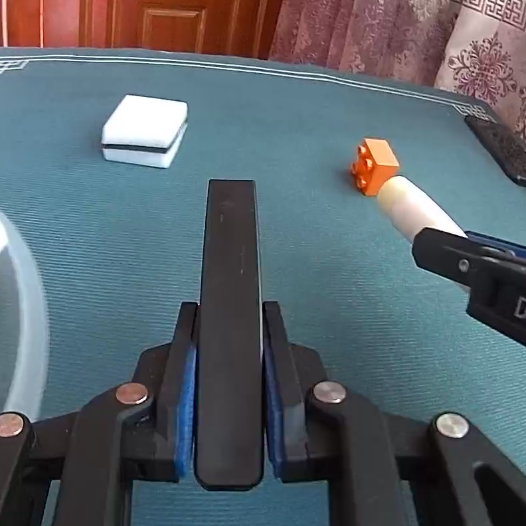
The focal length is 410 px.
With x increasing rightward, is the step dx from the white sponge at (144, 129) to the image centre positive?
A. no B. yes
B
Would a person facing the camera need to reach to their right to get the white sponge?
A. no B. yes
B
